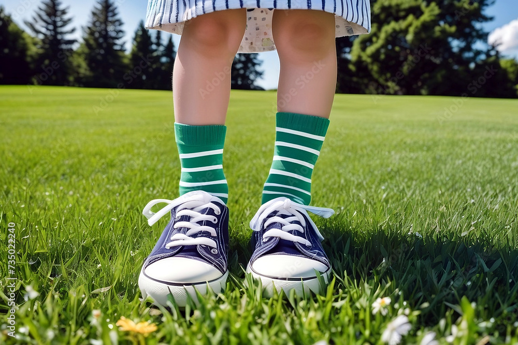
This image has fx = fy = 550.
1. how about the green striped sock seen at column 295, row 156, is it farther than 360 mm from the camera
Yes
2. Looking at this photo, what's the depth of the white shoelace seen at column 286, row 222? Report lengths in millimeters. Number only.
500
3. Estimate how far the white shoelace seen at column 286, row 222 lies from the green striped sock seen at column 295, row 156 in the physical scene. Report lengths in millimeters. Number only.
76
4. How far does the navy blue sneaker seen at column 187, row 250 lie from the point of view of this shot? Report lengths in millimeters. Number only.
480
